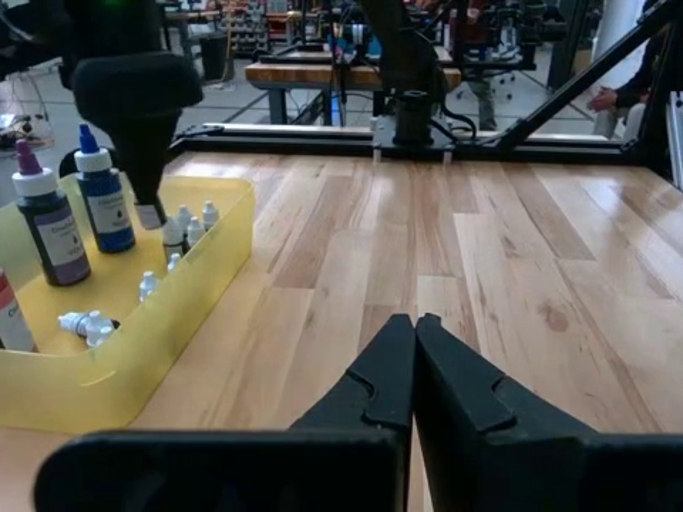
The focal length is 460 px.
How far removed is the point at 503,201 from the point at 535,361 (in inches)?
12.33

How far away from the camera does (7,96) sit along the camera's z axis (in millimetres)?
4113

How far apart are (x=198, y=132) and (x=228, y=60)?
397.6cm

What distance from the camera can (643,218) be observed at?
528 mm

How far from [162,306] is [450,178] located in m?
0.462

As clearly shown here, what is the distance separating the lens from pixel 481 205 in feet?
1.850

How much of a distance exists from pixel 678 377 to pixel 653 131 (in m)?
0.546

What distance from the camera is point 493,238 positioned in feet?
1.581

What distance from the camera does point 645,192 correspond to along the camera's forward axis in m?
0.601

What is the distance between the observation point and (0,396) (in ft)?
0.878

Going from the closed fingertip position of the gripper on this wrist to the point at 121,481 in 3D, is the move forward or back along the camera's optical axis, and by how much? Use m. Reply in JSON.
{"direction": "back", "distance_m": 0.071}

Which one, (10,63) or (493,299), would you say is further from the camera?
(493,299)

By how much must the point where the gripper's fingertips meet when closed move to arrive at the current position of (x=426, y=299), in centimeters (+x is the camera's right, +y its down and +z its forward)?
(5.3, 1.6, 27.4)

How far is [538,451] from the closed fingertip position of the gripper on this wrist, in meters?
0.065

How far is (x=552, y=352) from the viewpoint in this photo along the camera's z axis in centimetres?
31.8

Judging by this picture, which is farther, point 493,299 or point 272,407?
point 493,299

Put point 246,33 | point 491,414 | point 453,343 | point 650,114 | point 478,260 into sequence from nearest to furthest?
point 491,414
point 453,343
point 478,260
point 650,114
point 246,33

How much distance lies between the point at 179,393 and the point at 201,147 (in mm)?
595

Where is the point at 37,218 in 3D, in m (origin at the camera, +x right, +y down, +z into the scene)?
(-0.243, -0.030, 0.386)

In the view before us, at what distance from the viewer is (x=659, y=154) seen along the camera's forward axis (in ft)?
2.265

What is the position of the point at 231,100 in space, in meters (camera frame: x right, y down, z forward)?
(-0.924, -1.316, 3.981)

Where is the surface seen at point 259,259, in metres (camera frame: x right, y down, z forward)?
(-0.078, 0.004, 0.454)

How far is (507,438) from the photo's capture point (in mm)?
54

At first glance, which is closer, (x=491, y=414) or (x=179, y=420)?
(x=491, y=414)

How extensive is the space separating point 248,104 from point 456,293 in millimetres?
3708

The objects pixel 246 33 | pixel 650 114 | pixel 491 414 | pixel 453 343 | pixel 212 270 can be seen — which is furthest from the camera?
pixel 246 33

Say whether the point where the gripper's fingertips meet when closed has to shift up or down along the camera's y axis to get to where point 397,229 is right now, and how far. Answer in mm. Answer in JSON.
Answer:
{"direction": "up", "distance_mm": 49}
